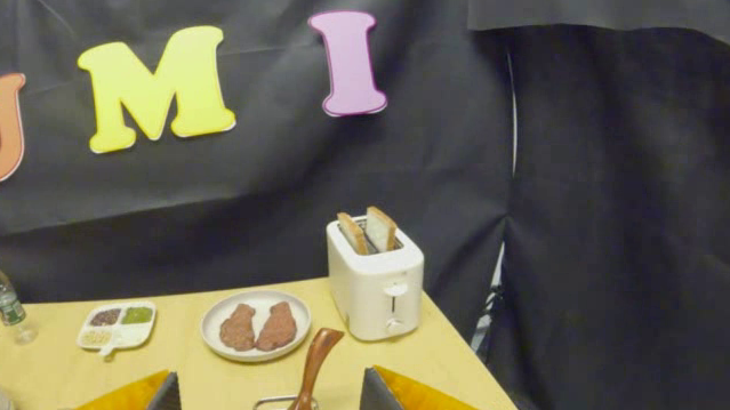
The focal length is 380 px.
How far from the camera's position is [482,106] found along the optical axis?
3.238 ft

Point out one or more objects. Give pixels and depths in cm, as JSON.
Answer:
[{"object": "brown wooden spoon", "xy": [304, 393], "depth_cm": 34.3}, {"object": "white toaster", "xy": [375, 279], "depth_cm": 54.5}]

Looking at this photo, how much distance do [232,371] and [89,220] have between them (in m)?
0.56

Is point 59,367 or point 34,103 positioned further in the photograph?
point 34,103

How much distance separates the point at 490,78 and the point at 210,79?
2.498 ft

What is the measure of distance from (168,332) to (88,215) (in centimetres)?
40.3

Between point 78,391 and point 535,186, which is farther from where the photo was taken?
point 535,186

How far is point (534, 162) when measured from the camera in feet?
3.14

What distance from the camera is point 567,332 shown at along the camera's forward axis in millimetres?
847

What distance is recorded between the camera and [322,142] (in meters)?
0.87

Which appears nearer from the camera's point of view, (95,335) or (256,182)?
(95,335)

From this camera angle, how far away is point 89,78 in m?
0.63

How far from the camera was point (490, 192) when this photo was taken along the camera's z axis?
1.04m

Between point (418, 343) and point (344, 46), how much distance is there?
29.92 inches

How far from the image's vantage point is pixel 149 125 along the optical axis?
0.72 m

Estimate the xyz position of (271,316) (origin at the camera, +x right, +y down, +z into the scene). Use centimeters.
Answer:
(-16.5, 23.3, 62.7)

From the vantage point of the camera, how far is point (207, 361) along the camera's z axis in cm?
51.1

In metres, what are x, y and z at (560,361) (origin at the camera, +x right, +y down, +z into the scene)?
(0.602, 0.467, 0.856)
